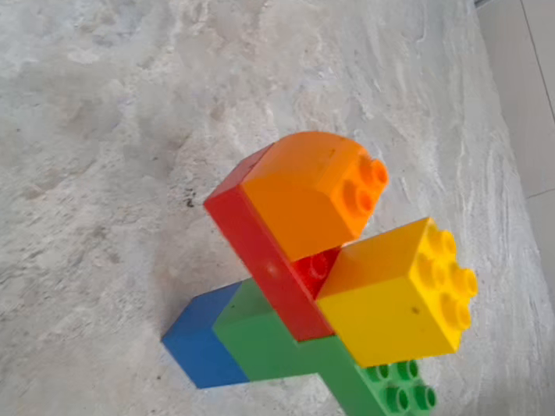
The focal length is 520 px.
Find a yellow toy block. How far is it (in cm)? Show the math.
Pixel: (394, 296)
Endpoints: (328, 323), (474, 273)
Size in the image = sqrt((474 - 328)**2 + (323 - 273)**2) = 154 px
True size ~ 5.2 cm
Distance = focal length * true size / size in the image = 520 * 5.2 / 154 = 17.6 cm
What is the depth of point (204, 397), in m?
0.258
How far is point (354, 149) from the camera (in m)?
0.170
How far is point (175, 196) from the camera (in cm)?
27.6
